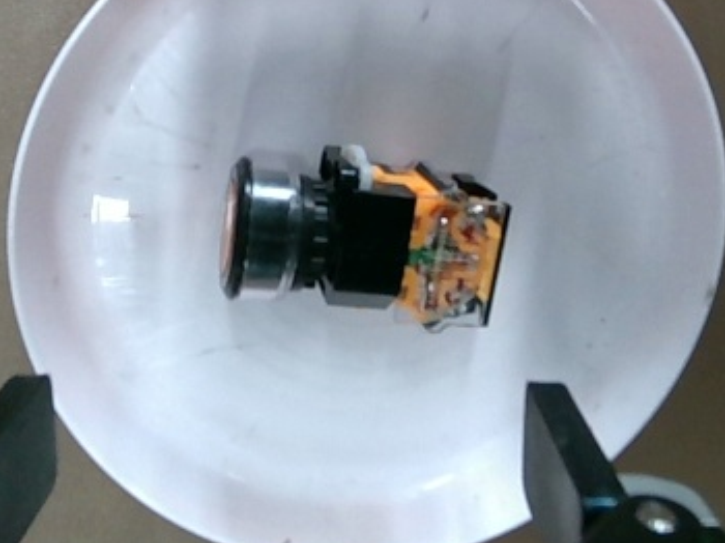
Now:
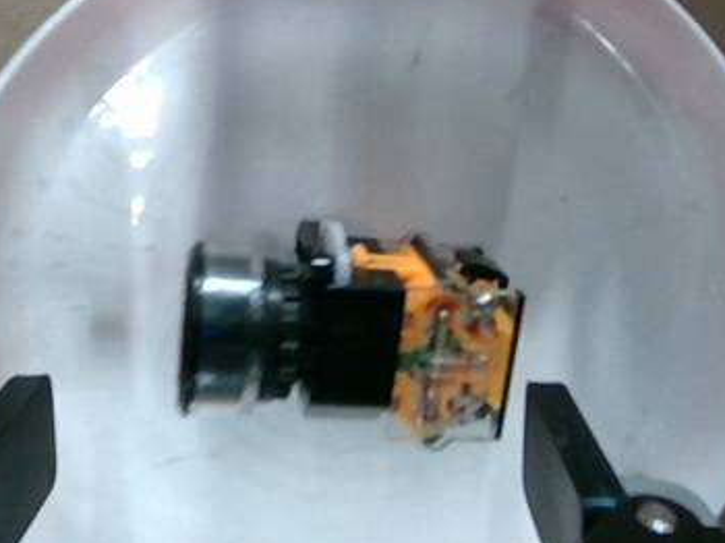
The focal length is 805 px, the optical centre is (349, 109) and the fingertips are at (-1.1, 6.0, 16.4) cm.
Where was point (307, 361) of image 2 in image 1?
[333, 256]
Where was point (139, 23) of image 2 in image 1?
out of view
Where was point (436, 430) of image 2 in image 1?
[434, 316]
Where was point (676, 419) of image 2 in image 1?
[628, 326]
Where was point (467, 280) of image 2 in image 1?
[463, 193]
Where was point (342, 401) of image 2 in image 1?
[360, 290]
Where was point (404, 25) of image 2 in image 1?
out of view
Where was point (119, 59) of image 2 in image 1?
[174, 9]
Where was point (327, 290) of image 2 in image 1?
[353, 194]
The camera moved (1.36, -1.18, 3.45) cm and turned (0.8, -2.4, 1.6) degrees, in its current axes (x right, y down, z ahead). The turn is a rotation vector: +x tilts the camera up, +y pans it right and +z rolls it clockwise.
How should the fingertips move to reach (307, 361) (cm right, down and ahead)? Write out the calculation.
Same point in image 1: (333, 256)
Lens distortion: small
Without the rotation = (333, 256) rotated by (-0.8, 2.4, -1.6) degrees = (371, 268)
Disparity in y = 268 - 361 = -93 px
Pixels from centre = 268 - 109 = 159 px
Depth = (focal length * move down - pixels from centre * move ahead) / disparity = (805 * (-1.18) - 159 * 3.45) / (-93) = (-949.9 - 548.55) / (-93) = -1498.45 / (-93) = 16.1 cm
Right of the camera = (x - centre x) * depth / focal length = (307 - 349) * 16.1 / 805 = -0.8 cm
Down from the camera = (y - centre y) * depth / focal length = (361 - 109) * 16.1 / 805 = 5.0 cm
From the fingertips = (right, down, depth) - fingertips = (-0.8, 5.0, 16.1) - (-1.1, 6.0, 16.4) = (0.3, -1.0, -0.3) cm
If I closed now, would that point be between the fingertips? yes
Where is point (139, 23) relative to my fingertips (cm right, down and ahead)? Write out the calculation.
Same point in image 1: out of view, so can't triangulate
Estimated depth ≈ 16.4 cm
Right of the camera = (x - centre x) * depth / focal length = (139 - 349) * 16.4 / 805 = -4.3 cm
Down from the camera = (y - centre y) * depth / focal length = (23 - 109) * 16.4 / 805 = -1.8 cm
From the fingertips = (right, down, depth) - fingertips = (-4.3, -1.8, 16.4) - (-1.1, 6.0, 16.4) = (-3.2, -7.8, 0.0) cm
If I closed now, would that point be between the fingertips? no
